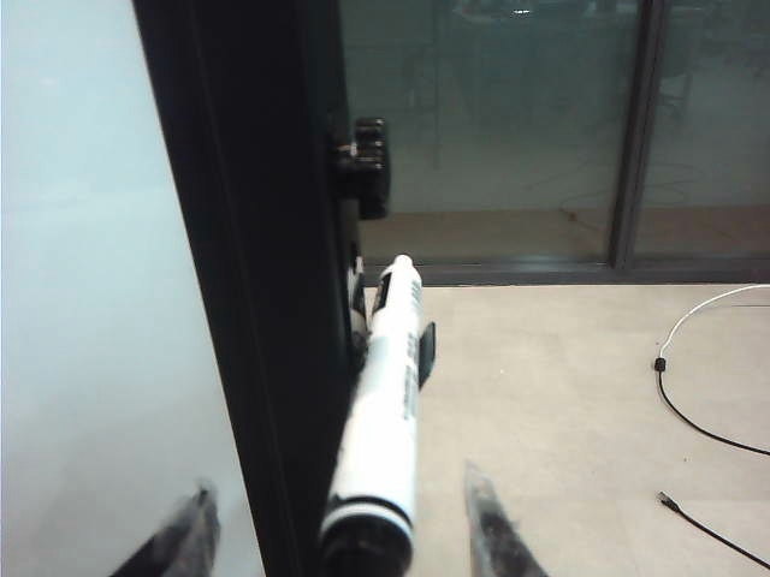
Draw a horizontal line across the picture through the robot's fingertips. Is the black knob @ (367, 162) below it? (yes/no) No
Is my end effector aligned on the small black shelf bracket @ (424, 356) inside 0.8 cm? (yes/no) No
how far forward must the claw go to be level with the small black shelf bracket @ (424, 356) 5.4 cm
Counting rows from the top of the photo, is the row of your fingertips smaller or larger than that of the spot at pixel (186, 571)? Smaller
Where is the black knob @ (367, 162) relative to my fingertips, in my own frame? 0.3 cm to the right, 4.4 cm up and 5.0 cm forward
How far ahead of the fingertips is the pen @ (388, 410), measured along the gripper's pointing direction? 2.3 cm
